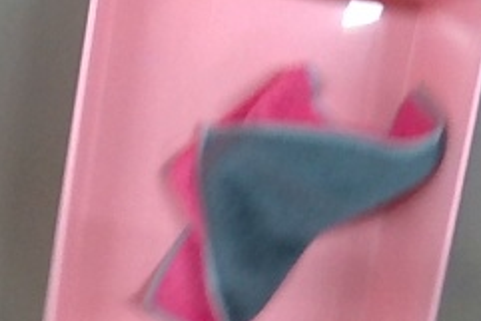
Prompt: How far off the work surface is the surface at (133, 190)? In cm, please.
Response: Approx. 0.0 centimetres.

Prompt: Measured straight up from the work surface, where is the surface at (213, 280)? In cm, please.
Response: Approx. 1.6 centimetres.

